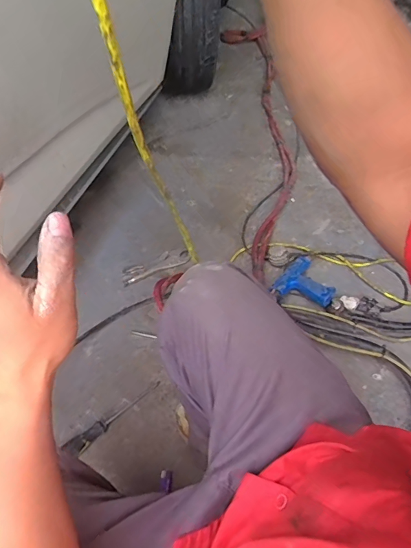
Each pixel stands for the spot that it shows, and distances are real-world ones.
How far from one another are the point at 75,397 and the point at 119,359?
0.131 metres

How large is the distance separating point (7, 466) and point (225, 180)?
48.78 inches

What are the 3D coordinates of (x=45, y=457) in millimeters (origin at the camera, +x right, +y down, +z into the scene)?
(-109, 125, 280)

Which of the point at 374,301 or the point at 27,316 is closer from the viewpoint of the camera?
the point at 27,316

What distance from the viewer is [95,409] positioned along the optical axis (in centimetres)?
91.8

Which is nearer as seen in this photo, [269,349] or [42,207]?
[269,349]

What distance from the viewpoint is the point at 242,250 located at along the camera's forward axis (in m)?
1.230

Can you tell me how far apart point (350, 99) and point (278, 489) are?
36.2 cm

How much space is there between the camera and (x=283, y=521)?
0.372m

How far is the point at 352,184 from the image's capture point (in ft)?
1.061

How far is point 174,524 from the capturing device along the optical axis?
415mm

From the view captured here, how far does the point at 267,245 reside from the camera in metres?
1.192

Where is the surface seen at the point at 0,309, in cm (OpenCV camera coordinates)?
(-12.6, 2.2, 25.2)

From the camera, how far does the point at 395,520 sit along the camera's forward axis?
0.291m

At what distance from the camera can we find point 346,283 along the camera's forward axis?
1.138m

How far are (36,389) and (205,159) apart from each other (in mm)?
1297

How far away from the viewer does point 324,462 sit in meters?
0.419

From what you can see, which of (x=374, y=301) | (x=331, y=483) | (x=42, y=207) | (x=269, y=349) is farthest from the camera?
(x=374, y=301)

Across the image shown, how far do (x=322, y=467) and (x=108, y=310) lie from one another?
29.81 inches

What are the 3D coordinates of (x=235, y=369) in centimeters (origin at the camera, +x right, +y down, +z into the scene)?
(3.6, 11.4, 49.3)

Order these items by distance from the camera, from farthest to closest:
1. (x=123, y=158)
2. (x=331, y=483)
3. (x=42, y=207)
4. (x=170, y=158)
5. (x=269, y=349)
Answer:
1. (x=170, y=158)
2. (x=123, y=158)
3. (x=42, y=207)
4. (x=269, y=349)
5. (x=331, y=483)

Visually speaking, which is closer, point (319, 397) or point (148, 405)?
point (319, 397)

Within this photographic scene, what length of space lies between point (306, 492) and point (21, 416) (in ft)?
0.873
